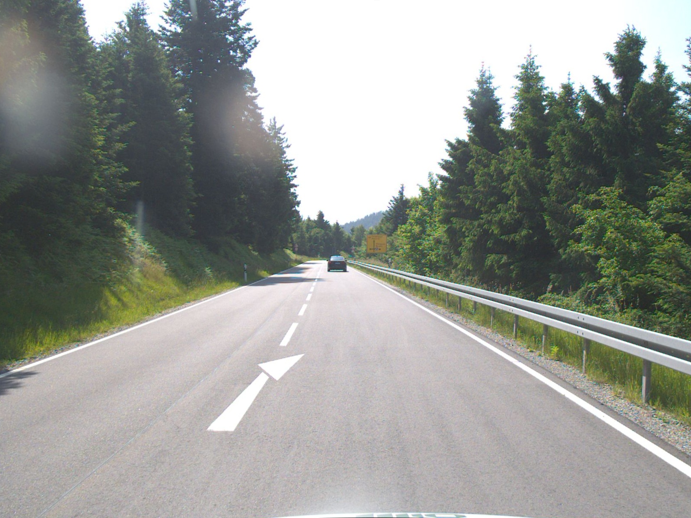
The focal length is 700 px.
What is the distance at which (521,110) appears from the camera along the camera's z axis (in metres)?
39.6

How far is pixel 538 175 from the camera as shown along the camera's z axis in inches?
1334

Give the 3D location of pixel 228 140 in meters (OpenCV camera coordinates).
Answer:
(-10.02, -9.77, 60.39)

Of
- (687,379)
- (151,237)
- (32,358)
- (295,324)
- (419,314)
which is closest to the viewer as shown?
(687,379)

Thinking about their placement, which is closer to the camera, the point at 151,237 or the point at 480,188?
the point at 151,237

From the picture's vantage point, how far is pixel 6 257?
1898cm

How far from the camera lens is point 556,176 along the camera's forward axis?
31.6m

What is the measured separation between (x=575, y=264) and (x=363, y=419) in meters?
28.3

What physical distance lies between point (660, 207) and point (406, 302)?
1058 centimetres

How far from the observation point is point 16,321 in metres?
14.7

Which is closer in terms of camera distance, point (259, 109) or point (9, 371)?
point (9, 371)

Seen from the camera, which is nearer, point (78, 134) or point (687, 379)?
point (687, 379)

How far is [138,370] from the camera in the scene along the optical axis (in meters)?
9.69

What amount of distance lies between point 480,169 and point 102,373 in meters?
32.5

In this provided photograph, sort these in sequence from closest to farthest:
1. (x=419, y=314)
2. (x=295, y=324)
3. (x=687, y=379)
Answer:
(x=687, y=379), (x=295, y=324), (x=419, y=314)

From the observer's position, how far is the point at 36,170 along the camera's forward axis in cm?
1967

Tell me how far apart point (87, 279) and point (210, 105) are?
3803 centimetres

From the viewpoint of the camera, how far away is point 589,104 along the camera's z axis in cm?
3013

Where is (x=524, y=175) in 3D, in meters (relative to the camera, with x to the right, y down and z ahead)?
(8.88, -3.95, 34.30)

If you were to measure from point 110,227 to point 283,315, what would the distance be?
15577 millimetres

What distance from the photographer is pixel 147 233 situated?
124 ft

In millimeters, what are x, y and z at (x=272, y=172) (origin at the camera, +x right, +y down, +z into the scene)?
(-8235, -9333, 79553)

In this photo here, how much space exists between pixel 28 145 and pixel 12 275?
3.03m
